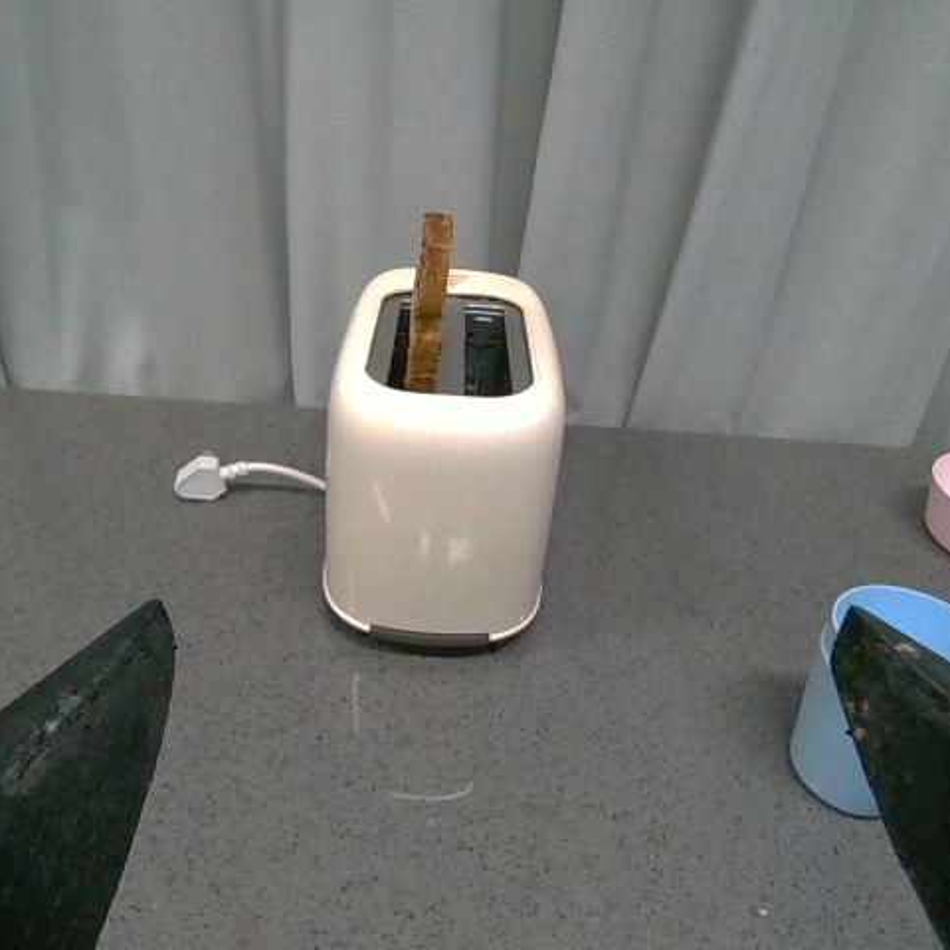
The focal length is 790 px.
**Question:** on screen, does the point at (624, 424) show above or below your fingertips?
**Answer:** above

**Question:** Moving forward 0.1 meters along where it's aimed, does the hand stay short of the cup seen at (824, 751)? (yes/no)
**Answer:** yes

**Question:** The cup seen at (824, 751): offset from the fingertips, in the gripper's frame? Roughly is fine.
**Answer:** 19 centimeters to the right, then 24 centimeters down, then 20 centimeters forward

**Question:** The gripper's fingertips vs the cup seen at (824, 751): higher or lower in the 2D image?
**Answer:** higher

